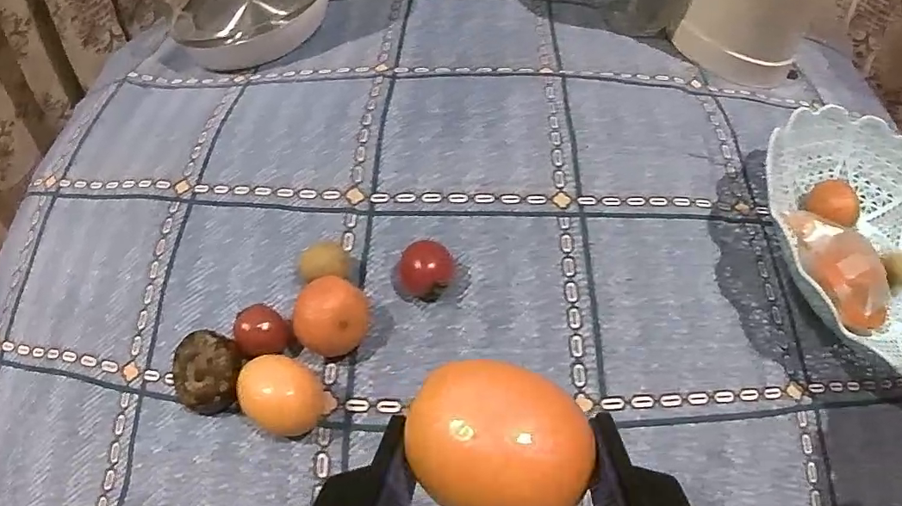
Question: Estimate the distance from the camera to the yellow-green fruit located at (326, 259).
Answer: 27.2 cm

Question: gripper aperture needed for the red fruit located at (426, 267)?
Answer: 2.8 cm

Question: In this picture, how far from the camera is the red fruit located at (426, 267)?
Answer: 27.3 cm

Question: In three-dimensional space, how far apart are the red fruit located at (426, 267) and the glossy oval orange located at (498, 446)?
Answer: 18.5 cm

